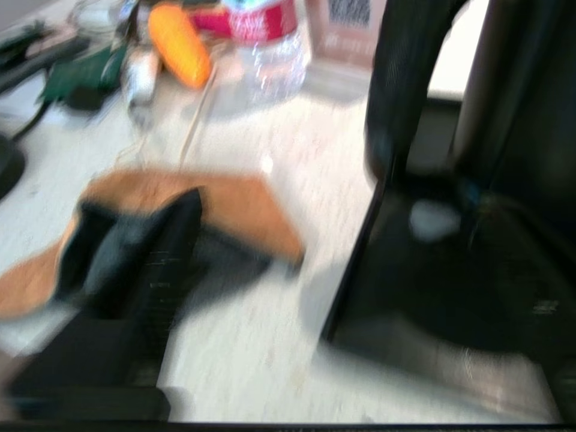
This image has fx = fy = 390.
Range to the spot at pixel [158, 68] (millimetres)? About 437 mm.
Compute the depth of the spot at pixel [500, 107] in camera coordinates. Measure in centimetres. It's about 19.0 cm away.
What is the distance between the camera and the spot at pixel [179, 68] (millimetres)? 427 mm.
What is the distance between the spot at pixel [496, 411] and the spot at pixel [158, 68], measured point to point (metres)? Around 0.438 m, point to point.
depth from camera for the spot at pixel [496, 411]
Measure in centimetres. 18.6 cm from the camera.
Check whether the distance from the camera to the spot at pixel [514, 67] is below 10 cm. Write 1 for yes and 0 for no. 0
